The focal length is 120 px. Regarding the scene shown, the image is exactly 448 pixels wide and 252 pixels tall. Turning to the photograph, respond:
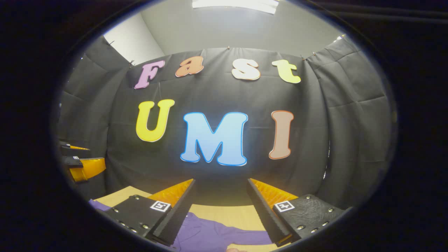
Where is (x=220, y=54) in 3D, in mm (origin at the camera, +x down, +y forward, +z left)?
(-728, 776, 33)

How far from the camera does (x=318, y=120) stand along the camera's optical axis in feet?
1.899

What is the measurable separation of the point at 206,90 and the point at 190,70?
0.263m

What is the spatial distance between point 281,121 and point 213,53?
843 millimetres

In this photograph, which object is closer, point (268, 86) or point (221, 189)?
point (221, 189)

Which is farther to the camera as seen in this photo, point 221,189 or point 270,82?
point 270,82

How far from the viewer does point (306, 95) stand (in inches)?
24.85

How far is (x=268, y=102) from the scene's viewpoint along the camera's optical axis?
2.054ft

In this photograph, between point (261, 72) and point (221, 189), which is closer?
point (221, 189)

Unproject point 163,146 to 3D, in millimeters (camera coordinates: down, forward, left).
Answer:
(115, 574, 348)

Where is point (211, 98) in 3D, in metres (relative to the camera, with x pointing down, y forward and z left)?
(-0.205, 0.638, 0.078)

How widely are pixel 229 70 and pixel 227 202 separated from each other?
0.996m

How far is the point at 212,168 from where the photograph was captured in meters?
0.556

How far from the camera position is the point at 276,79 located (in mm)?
669

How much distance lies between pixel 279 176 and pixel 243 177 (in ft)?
0.766

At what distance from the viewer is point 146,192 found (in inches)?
20.35

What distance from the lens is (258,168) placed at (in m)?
0.569

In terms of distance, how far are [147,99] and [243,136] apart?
0.690 meters

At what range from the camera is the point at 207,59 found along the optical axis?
74.8cm

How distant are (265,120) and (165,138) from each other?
588 mm

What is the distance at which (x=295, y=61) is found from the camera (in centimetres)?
71.8
